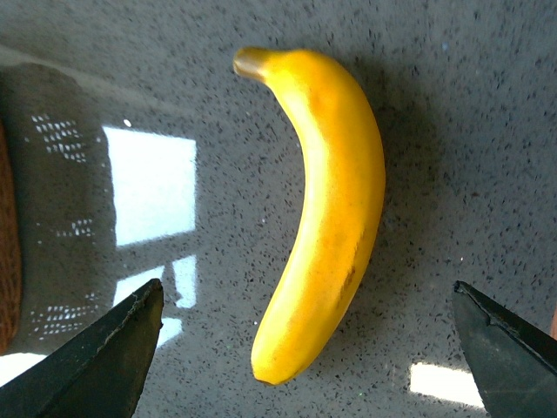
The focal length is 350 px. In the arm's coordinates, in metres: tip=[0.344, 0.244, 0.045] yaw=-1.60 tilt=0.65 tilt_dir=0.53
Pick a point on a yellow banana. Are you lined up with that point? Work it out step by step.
Yellow banana: at (325, 104)
Going straight down, the gripper lands at: (347, 264)
Error right in the image ≈ -0.010 m
Error up in the image ≈ 0.074 m
Image right, in the arm's axes = (cos(yaw), sin(yaw)) = (cos(-1.60), sin(-1.60)) = (-0.029, -1.000)
Image up, in the arm's axes = (-sin(yaw), cos(yaw)) = (1.000, -0.029)
Move = error right · image right + error up · image up = -0.010 · (-0.029, -1.000) + 0.074 · (1.000, -0.029) = (0.074, 0.008) m
New position = tip + move = (0.344, 0.244) + (0.074, 0.008) = (0.418, 0.252) m
Distance to move = √(0.074² + 0.008²) = 0.074 m
Lined up (within 0.02 m)? 0.074 ≥ 0.02, so no
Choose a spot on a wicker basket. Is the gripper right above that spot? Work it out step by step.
Wicker basket: at (10, 256)
Going straight down, the gripper lands at: (347, 264)
Error right in the image ≈ -0.286 m
Error up in the image ≈ -0.016 m, ignoring height (the point only appears above the landing spot because of the viewpoint)
Image right, in the arm's axes = (cos(yaw), sin(yaw)) = (cos(-1.60), sin(-1.60)) = (-0.029, -1.000)
Image up, in the arm's axes = (-sin(yaw), cos(yaw)) = (1.000, -0.029)
Move = error right · image right + error up · image up = -0.286 · (-0.029, -1.000) + (-0.016) · (1.000, -0.029) = (-0.008, 0.286) m
New position = tip + move = (0.344, 0.244) + (-0.008, 0.286) = (0.336, 0.530) m
Distance to move = √((-0.008)² + 0.286²) = 0.286 m
Lined up (within 0.02 m)? 0.286 ≥ 0.02, so no
